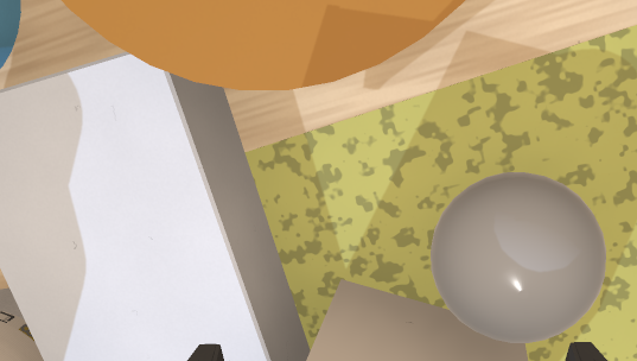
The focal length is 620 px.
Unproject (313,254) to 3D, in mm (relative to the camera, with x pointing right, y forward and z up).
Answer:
(-1, 189, -23)

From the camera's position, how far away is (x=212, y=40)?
128 millimetres

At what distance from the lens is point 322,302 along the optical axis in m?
0.193

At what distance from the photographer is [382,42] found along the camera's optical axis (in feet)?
0.395

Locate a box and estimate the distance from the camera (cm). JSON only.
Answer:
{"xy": [129, 239], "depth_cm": 16.5}

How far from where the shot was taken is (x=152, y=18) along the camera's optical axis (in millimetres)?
129

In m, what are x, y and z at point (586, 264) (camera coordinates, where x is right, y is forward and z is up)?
(0.060, 0.134, -0.019)

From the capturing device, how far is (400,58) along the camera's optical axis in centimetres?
16.8

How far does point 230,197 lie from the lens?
6.59 inches

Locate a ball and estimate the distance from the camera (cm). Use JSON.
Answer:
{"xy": [518, 257], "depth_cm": 13.3}

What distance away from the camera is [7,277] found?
177 millimetres

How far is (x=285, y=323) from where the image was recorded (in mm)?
183
